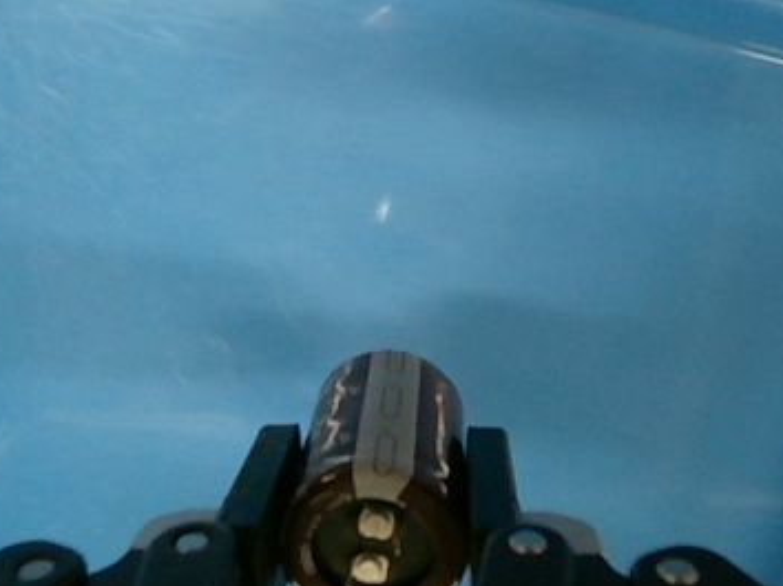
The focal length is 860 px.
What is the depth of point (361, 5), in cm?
19.8
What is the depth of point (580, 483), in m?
0.230
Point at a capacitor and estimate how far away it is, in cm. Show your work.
Pixel: (374, 540)
Edge pixels: (299, 488), (463, 488)
Span in pixels = 463 − 299 = 164 px
True span ≈ 2.6 cm
Depth = focal length × true span / span in pixels = 860 × 2.6 / 164 = 13.6 cm
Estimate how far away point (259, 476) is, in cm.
14.0
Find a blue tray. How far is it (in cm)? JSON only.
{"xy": [144, 102], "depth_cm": 20.3}
